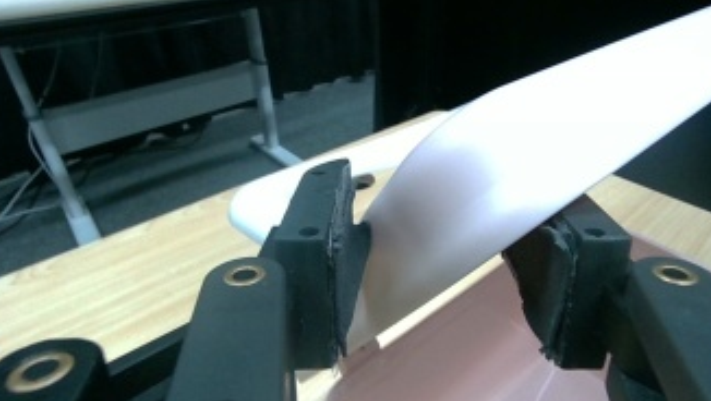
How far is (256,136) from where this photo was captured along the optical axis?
6.791 ft

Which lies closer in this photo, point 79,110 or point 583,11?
point 583,11

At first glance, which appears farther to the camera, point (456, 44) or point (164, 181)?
point (164, 181)

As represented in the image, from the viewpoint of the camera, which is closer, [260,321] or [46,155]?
[260,321]

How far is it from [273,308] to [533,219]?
4.7 cm

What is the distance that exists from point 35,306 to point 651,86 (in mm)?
496

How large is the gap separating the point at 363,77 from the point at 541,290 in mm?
2700

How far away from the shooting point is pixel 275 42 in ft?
7.454

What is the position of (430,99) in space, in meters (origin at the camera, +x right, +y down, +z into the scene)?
(0.244, -0.326, 1.515)

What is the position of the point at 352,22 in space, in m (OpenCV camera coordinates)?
(-0.013, -0.928, 2.497)

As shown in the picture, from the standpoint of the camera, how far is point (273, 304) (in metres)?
0.068

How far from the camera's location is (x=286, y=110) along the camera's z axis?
2354 millimetres

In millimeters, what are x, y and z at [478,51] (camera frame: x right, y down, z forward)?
(354, -428, 1337)

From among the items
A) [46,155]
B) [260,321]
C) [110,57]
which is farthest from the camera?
[110,57]

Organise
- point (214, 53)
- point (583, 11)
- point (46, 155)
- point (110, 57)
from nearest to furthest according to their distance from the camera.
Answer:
point (583, 11) → point (46, 155) → point (110, 57) → point (214, 53)

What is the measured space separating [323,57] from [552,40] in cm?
153.9

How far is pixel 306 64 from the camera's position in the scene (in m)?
2.430

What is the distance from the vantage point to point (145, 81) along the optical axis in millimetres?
1899

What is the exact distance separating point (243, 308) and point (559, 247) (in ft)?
0.173

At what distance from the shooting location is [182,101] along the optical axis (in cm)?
171.5

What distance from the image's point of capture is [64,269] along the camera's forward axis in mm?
474

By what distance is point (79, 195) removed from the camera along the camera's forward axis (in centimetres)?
179.1

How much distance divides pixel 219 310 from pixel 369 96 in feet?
8.026
